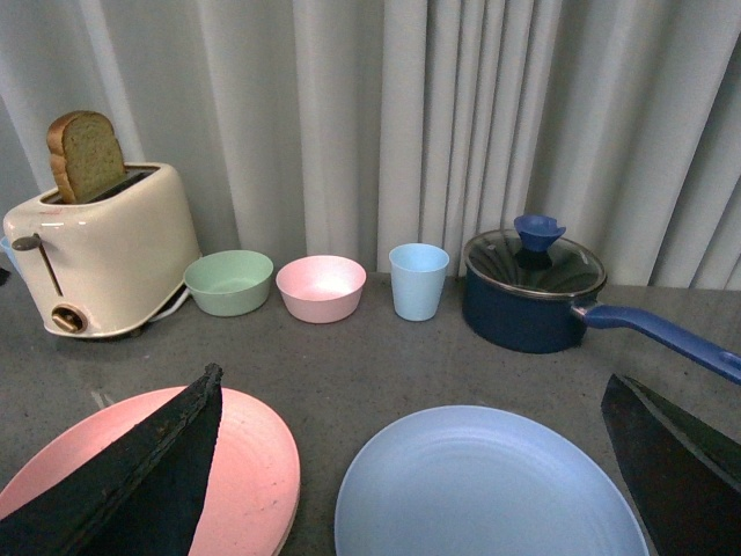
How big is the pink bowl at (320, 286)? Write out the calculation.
Actual size ~ 11.1 cm
Endpoints: (279, 289), (361, 289)
Apparent size = 361 - 279 = 82 px
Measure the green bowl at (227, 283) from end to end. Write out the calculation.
Actual size ~ 10.9 cm
Endpoints: (185, 283), (270, 283)
Apparent size = 270 - 185 = 85 px
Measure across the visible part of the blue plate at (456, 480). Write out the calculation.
Actual size ~ 21.3 cm
Endpoints: (344, 480), (609, 480)
Apparent size = 609 - 344 = 265 px
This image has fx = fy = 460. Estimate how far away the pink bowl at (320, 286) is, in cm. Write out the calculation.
Depth = focal length * actual size / apparent size = 460 * 11.1 / 82 = 62.3 cm
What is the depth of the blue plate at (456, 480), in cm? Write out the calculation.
Depth = focal length * actual size / apparent size = 460 * 21.3 / 265 = 37.0 cm
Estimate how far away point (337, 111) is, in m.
0.583
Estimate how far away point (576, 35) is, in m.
0.551
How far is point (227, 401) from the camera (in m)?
0.425
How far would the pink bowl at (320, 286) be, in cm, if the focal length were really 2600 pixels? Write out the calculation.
Depth = focal length * actual size / apparent size = 2600 * 11.1 / 82 = 352.0 cm
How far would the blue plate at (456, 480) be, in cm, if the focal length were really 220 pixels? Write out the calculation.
Depth = focal length * actual size / apparent size = 220 * 21.3 / 265 = 17.7 cm
